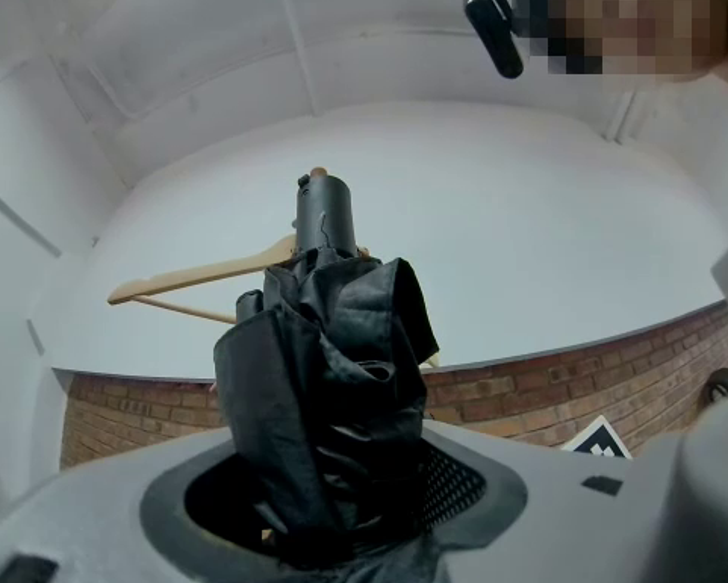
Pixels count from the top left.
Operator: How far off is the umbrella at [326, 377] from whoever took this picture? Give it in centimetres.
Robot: 7.4
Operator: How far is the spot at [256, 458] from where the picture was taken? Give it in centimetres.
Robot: 6.2
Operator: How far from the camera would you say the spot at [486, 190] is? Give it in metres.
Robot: 0.795
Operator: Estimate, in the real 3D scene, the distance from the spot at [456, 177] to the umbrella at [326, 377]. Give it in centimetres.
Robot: 97.6
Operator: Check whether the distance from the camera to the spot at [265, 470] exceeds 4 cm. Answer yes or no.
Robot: yes
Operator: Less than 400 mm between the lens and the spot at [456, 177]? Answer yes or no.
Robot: no
